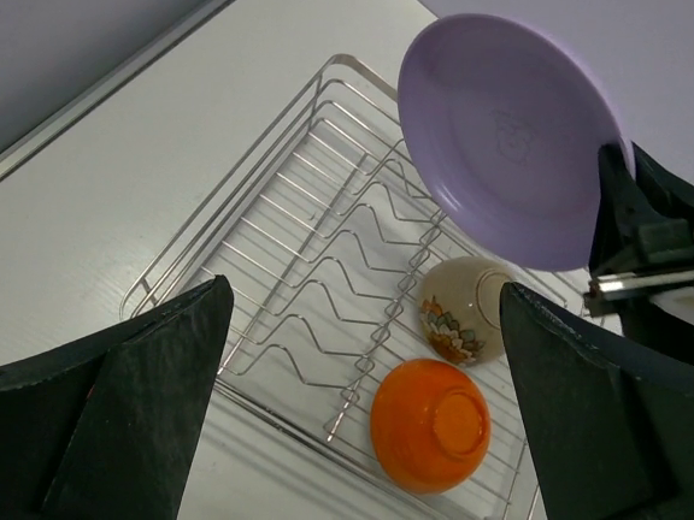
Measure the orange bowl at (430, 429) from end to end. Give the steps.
Physical span ≈ 10.9 cm
Edge pixels: (430, 360), (430, 492)
Apparent span = 492 − 360 = 132 px
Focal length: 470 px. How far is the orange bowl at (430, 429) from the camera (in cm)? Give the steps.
Depth = focal length × physical span ÷ apparent span = 470 × 10.9 ÷ 132 = 38.8 cm
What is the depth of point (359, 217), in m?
0.52
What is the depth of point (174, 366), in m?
0.11
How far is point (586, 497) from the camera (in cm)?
8.7
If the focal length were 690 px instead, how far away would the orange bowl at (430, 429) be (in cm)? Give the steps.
Depth = focal length × physical span ÷ apparent span = 690 × 10.9 ÷ 132 = 57.0 cm
